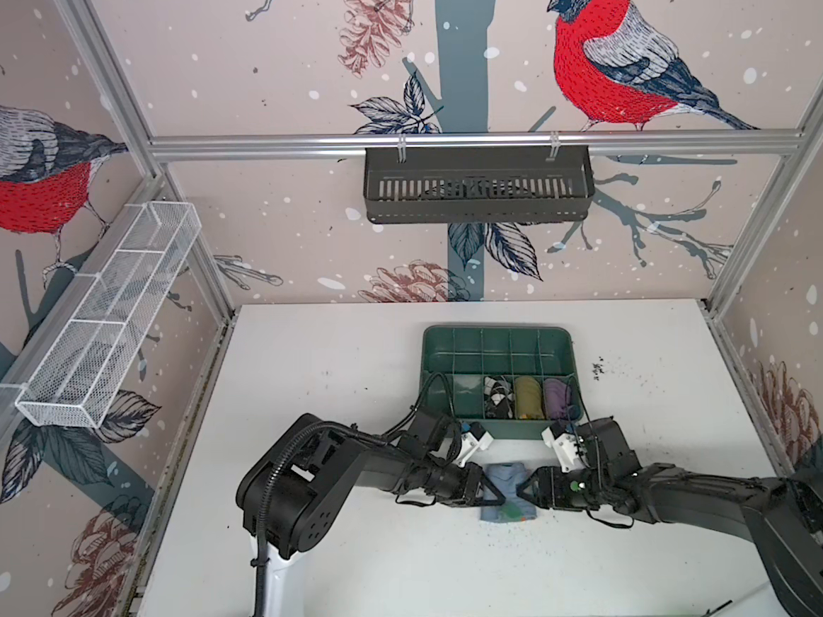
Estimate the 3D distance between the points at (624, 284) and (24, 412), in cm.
113.9
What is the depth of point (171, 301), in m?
1.059
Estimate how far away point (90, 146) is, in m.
0.830
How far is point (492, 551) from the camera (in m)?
0.869
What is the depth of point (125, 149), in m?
0.911
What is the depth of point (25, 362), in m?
0.663
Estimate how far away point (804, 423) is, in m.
0.964
